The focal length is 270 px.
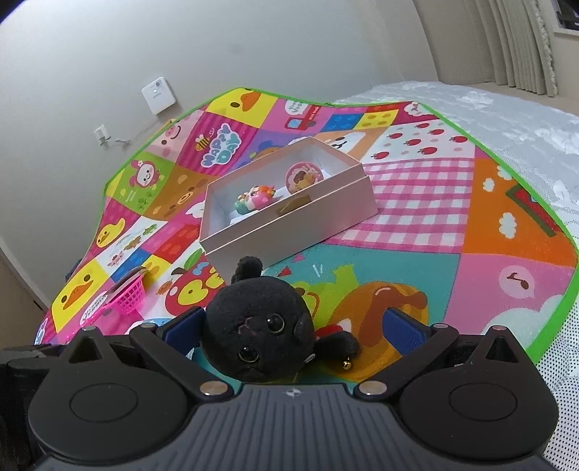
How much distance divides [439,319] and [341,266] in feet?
0.376

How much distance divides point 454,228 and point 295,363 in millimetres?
203

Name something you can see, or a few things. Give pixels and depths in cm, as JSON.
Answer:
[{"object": "colourful patchwork play mat", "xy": [409, 203], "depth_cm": 29.7}]

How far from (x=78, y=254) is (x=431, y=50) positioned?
2507mm

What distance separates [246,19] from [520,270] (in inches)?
54.38

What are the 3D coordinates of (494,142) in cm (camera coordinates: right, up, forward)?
(32.8, 16.7, 32.7)

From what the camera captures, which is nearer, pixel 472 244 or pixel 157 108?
pixel 472 244

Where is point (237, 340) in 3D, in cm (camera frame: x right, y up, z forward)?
(-2.7, -4.5, 12.1)

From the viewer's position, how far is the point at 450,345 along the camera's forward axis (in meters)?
0.072

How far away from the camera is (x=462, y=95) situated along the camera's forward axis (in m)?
0.586

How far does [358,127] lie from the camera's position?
599mm

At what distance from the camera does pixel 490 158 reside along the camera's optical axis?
11.26 inches

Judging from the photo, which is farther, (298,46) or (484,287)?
(298,46)

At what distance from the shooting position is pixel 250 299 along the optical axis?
12.9 cm

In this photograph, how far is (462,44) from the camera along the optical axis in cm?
97.9

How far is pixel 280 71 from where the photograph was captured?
1099 millimetres

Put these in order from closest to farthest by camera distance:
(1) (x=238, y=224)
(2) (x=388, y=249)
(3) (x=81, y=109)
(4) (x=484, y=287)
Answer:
(4) (x=484, y=287)
(2) (x=388, y=249)
(1) (x=238, y=224)
(3) (x=81, y=109)

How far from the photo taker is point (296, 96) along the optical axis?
3.850ft
